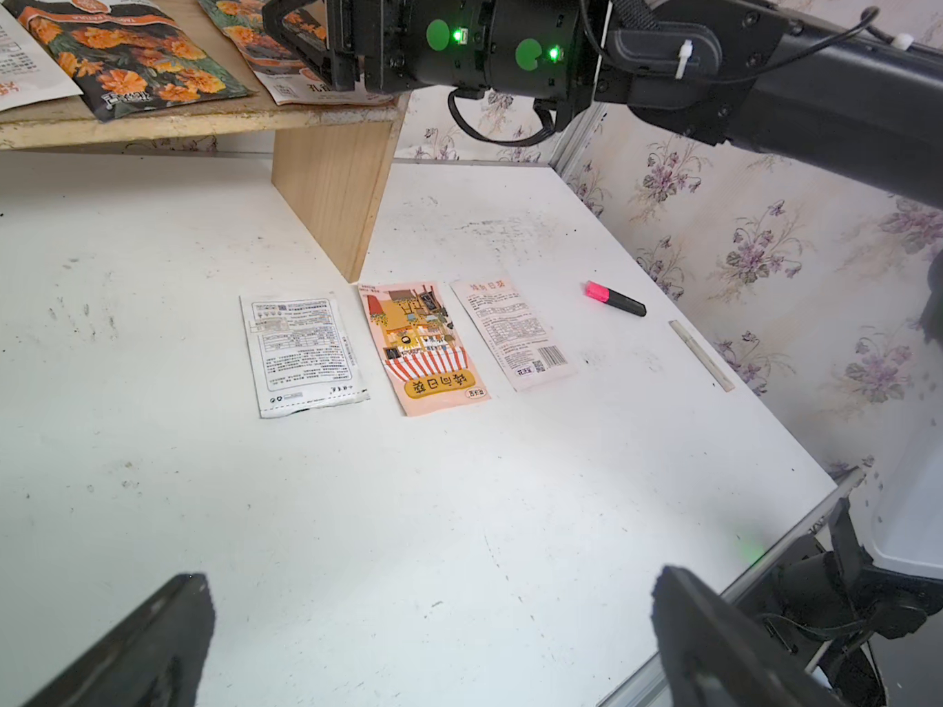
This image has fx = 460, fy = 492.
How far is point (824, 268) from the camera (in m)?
0.703
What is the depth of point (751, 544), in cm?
53.3
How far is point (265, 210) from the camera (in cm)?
59.8
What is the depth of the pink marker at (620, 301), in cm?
75.3
